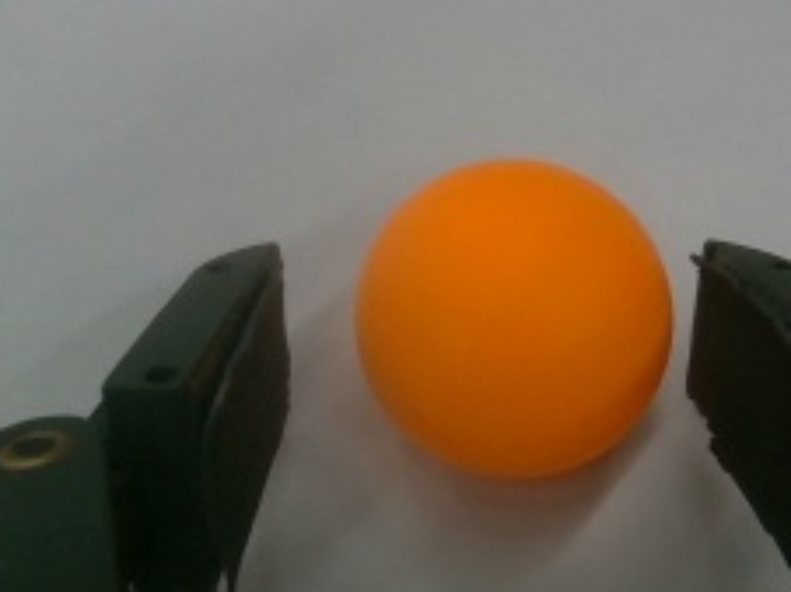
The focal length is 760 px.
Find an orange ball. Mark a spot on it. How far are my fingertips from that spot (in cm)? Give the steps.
Where the fingertips would meet: at (481, 303), depth ≈ 11.4 cm
Orange ball: at (516, 310), depth ≈ 8.3 cm
Forward = object depth - fingertip depth = 8.3 - 11.4 = -3.1 cm
Right of the fingertips ≈ 0.1 cm
Down from the fingertips ≈ -0.1 cm
Distance = √(forward² + right² + down²) = √((-3.1)² + 0.1² + (-0.1)²) = 3.1 cm
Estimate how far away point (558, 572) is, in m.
0.102
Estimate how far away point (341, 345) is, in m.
0.116
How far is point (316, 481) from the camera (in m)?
0.106
